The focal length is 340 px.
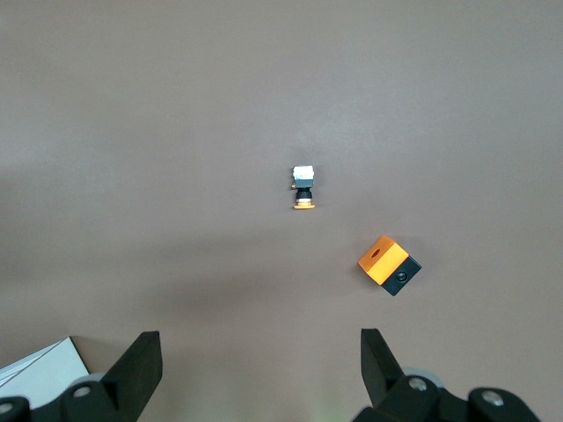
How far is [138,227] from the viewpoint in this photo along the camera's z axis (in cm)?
64.6

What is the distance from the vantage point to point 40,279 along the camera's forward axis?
0.66 m

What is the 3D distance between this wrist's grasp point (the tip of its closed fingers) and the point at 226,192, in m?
0.49

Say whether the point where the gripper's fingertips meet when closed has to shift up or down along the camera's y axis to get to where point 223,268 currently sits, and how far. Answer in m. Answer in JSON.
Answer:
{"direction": "down", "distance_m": 0.048}

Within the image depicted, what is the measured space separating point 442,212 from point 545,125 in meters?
0.24

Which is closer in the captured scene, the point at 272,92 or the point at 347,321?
the point at 272,92

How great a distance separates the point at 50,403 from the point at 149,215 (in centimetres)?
57.2

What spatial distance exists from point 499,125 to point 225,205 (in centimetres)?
52.1

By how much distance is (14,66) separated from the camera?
613 millimetres

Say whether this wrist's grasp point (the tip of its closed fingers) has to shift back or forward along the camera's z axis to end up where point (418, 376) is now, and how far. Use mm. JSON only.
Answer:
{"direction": "back", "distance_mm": 56}

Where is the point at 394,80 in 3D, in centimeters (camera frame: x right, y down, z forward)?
(19.8, -23.6, 60.5)

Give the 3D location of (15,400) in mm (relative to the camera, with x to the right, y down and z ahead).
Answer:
(-79, 55, 99)

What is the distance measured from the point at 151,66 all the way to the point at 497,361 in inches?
34.19

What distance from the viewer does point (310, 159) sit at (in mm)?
624

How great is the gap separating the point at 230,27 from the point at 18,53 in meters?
0.39

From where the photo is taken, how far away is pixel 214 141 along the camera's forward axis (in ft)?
2.05

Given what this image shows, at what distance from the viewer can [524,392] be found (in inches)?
26.60

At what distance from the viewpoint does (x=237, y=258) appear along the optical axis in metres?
0.65

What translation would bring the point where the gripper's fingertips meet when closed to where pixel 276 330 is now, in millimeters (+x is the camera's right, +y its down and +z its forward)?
(-3, 171, 503)

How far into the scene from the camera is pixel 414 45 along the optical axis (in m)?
0.60

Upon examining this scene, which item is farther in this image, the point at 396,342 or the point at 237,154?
the point at 396,342

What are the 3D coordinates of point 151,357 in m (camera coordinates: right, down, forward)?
(-0.055, 0.061, 0.142)

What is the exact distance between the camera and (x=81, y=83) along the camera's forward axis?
2.017 feet

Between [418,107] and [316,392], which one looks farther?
[316,392]

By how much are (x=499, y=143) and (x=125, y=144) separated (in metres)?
0.69
